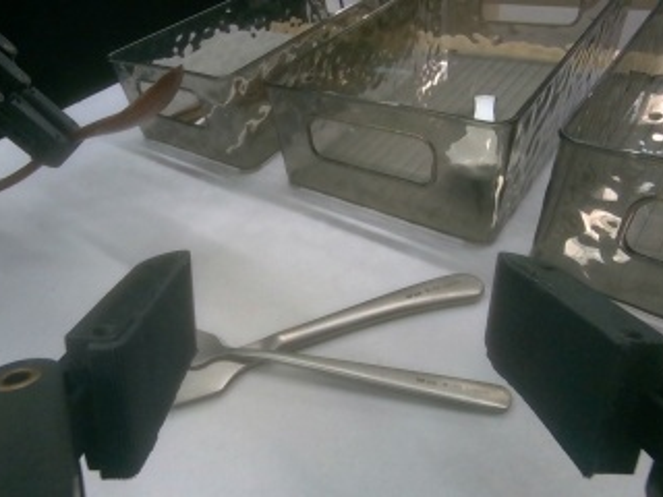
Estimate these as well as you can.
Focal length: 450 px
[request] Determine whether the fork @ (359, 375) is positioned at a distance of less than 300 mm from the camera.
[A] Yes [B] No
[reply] A
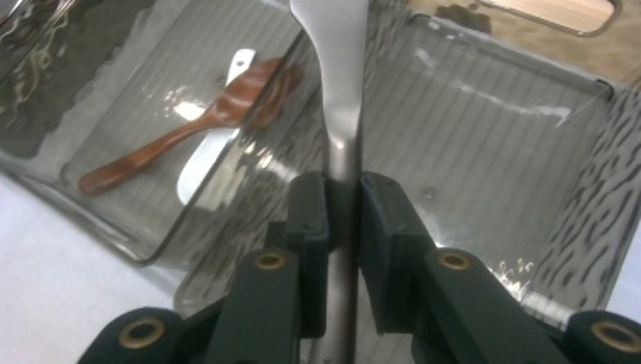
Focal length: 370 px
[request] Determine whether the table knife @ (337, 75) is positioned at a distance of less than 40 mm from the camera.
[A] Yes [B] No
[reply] B
